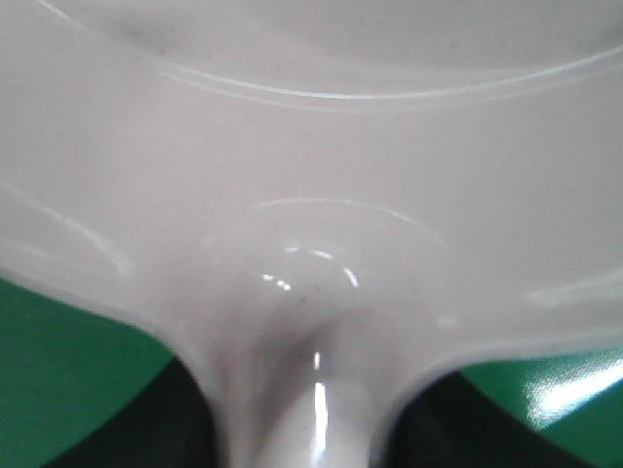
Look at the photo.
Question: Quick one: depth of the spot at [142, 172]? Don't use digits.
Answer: eleven centimetres

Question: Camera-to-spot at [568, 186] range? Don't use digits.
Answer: ten centimetres

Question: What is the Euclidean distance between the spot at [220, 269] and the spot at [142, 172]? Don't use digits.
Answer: two centimetres

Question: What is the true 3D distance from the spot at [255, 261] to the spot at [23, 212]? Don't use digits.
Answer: four centimetres

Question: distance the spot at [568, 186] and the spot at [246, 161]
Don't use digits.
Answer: six centimetres

